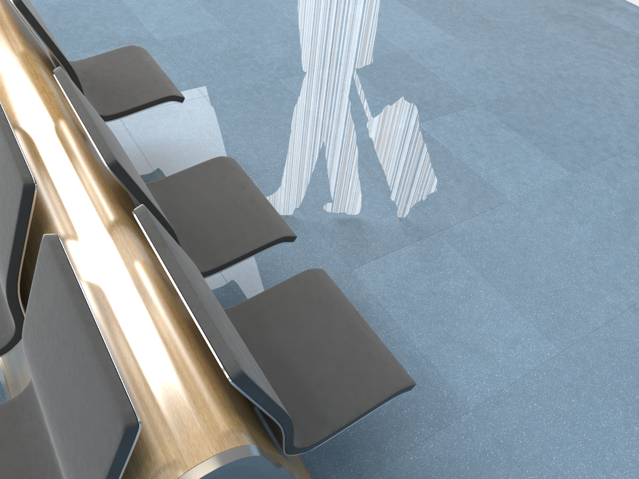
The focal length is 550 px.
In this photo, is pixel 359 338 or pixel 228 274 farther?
pixel 228 274

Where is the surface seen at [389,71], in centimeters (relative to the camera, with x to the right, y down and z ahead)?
(45, -109, 359)

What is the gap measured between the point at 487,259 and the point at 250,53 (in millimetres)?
2068

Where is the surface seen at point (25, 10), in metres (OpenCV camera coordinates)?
(-1.00, -0.78, 1.88)

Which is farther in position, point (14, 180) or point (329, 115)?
point (329, 115)

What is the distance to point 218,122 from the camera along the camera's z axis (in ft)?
9.84

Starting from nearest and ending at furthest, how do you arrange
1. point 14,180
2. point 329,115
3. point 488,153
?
point 14,180 < point 329,115 < point 488,153

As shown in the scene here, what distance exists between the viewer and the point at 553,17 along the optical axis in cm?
448

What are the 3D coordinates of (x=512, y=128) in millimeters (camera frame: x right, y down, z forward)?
(1133, -656, 3257)

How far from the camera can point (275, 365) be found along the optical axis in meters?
1.56

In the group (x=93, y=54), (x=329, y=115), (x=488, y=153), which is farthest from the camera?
(x=93, y=54)

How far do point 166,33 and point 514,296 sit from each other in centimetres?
275

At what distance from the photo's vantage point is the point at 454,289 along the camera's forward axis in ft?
7.65

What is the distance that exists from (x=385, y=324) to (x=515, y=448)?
24.7 inches

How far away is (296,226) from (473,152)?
118cm

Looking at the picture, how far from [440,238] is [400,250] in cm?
22

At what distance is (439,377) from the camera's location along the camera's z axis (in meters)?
2.02

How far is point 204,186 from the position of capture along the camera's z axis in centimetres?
202

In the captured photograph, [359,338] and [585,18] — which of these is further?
[585,18]

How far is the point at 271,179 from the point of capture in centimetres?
271

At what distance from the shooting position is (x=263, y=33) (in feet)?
12.4

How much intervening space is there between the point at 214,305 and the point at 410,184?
4.76 ft

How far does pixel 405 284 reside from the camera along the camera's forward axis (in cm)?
232
